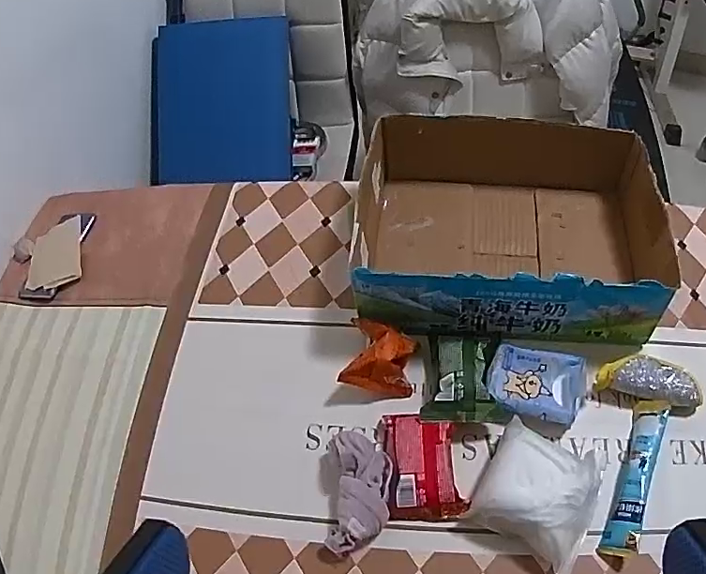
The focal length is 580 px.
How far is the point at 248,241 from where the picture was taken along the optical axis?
0.743 metres

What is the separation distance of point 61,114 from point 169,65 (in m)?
0.335

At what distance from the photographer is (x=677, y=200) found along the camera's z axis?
1.669 m

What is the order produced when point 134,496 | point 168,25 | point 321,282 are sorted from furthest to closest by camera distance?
1. point 168,25
2. point 321,282
3. point 134,496

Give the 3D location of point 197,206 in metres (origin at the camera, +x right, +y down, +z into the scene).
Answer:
(-0.220, -0.115, 0.793)

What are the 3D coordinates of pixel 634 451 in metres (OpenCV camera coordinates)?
(0.274, 0.158, 0.503)

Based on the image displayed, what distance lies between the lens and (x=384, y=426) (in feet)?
1.867

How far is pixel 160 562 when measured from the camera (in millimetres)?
103

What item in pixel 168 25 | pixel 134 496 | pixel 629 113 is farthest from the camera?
pixel 629 113

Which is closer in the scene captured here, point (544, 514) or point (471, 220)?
point (544, 514)

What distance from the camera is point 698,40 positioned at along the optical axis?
2035mm

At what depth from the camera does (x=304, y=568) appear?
19.46 inches

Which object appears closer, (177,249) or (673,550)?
(673,550)

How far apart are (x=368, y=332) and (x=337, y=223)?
0.197 m

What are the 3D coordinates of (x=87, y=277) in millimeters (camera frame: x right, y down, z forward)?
(-367, -21, 741)

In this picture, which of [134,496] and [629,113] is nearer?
[134,496]

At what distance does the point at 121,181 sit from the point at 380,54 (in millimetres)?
593

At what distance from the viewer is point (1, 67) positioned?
2.275ft

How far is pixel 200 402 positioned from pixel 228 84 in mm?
775

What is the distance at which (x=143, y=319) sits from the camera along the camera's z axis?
687 mm

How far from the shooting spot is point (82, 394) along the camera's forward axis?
2.076 ft

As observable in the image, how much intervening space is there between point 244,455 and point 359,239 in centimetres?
25.6

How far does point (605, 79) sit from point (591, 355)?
84.9 centimetres
